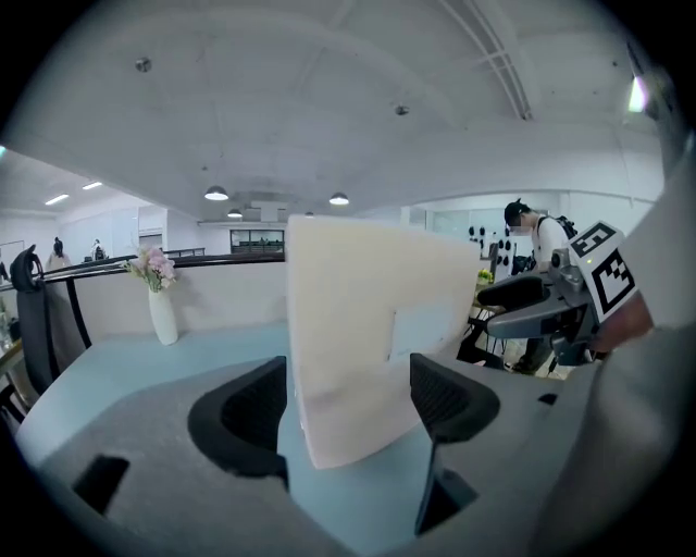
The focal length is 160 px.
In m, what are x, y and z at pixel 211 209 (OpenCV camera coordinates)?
(-5.046, -2.452, 4.865)

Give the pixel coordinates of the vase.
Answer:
(161, 309)

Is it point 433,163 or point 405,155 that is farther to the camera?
point 405,155

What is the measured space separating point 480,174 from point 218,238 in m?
8.172

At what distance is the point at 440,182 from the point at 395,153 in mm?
1412

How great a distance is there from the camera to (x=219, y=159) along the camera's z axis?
2841 mm

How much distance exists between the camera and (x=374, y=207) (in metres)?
4.554

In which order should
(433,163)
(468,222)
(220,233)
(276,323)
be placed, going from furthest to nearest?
(220,233) > (468,222) > (433,163) > (276,323)

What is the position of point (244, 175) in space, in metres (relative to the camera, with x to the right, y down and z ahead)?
(-3.004, -2.921, 3.923)

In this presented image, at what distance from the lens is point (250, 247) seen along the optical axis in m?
5.854

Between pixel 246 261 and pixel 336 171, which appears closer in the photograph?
pixel 246 261

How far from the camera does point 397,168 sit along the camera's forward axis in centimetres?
345.8

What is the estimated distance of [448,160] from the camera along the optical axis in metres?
2.460

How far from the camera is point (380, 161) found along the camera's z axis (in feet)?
12.476

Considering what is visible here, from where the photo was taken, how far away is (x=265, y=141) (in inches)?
109.01

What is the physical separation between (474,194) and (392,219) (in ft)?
7.922

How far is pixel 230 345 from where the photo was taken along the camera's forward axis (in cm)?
43.0

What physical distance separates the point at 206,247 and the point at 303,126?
19.001 ft
